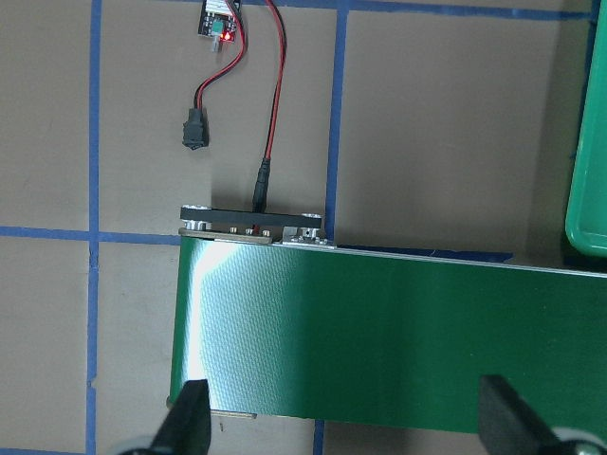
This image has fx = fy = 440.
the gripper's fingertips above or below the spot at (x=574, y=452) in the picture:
above
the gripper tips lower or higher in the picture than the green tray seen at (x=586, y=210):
lower
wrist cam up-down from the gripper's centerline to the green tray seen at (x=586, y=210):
4.4 centimeters up
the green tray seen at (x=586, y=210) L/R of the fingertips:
right
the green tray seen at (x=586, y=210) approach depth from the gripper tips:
28.1 centimeters
